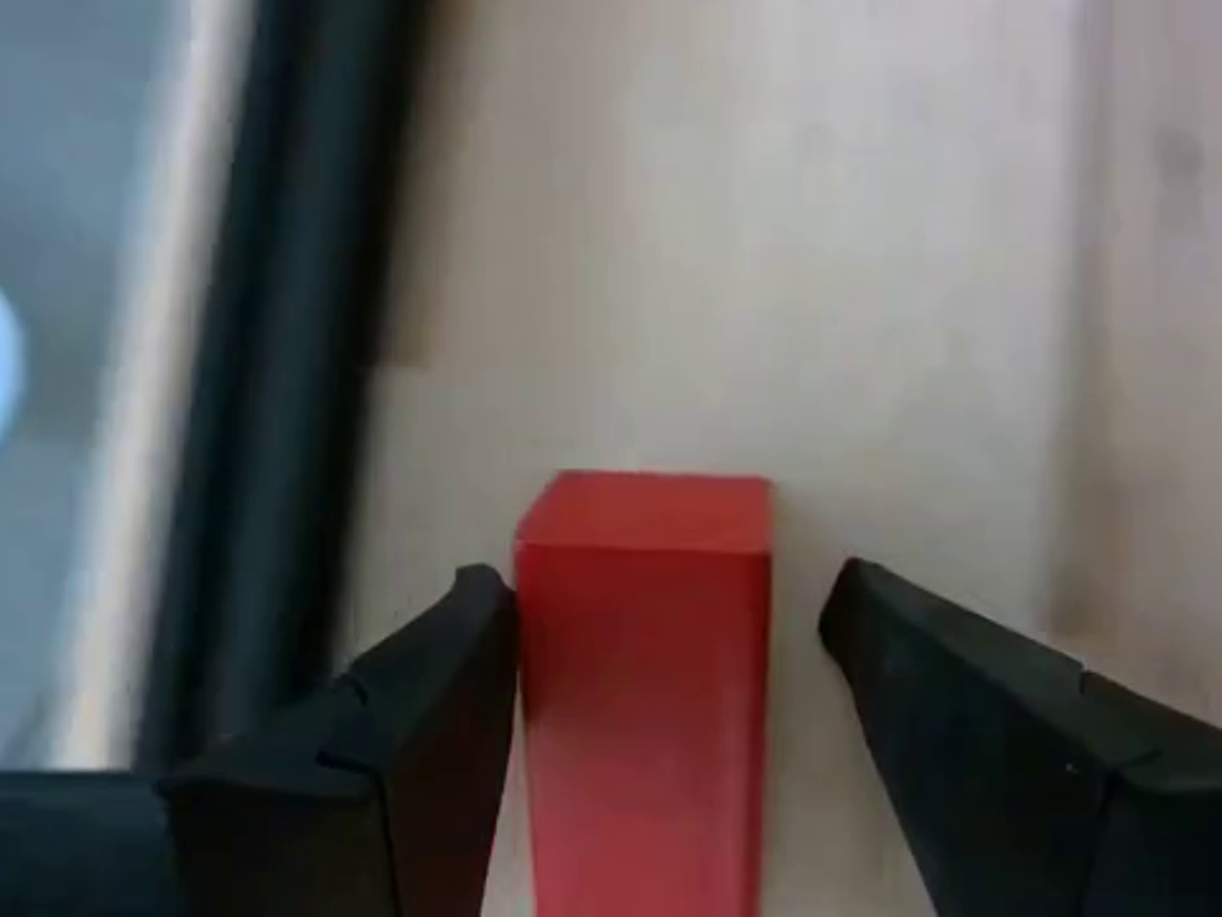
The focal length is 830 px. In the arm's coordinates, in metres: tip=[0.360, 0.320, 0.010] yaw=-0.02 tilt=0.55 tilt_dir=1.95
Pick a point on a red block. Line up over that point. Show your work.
Red block: at (645, 638)
Going straight down, the gripper lands at: (682, 609)
Gap right in the image ≈ -0.002 m
Gap up in the image ≈ -0.003 m
Image right, in the arm's axes = (cos(yaw), sin(yaw)) = (cos(-0.02), sin(-0.02)) = (1.000, -0.020)
Image up, in the arm's axes = (-sin(yaw), cos(yaw)) = (0.020, 1.000)
Move = gap right × image right + gap up × image up = -0.002 × (1.000, -0.020) + (-0.003) × (0.020, 1.000) = (-0.002, -0.003) m
Target = tip + move = (0.360, 0.320) + (-0.002, -0.003) = (0.358, 0.317) m
Length of the move = √((-0.002)² + (-0.003)²) = 0.004 m
Lined up to begin with (within 0.02 m)? 0.004 < 0.02, so yes
